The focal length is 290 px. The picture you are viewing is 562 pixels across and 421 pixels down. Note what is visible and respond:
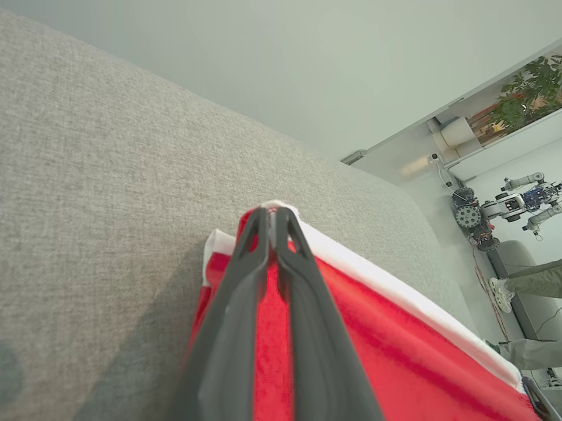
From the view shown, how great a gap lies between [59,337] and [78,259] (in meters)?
0.022

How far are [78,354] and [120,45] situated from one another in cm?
41.4

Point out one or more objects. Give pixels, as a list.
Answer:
- potted plant (531, 93)

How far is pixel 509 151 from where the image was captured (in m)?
2.696

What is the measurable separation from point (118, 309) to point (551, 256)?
3367 mm

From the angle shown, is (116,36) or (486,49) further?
(486,49)

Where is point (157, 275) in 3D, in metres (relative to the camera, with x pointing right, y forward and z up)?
(-0.044, 0.101, -0.024)

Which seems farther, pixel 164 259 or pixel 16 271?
pixel 164 259

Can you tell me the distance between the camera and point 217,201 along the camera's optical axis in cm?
14.2

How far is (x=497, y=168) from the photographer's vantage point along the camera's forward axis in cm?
288.9

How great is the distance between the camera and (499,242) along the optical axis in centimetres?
258.4

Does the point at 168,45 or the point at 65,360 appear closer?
the point at 65,360

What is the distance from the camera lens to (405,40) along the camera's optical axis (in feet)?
1.501

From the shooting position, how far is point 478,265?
245.8 cm

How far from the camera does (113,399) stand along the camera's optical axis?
76mm

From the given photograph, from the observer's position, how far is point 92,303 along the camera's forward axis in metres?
0.082

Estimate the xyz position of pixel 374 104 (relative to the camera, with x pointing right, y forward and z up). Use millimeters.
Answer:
(192, 594, 218)

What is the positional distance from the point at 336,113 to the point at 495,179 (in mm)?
3047
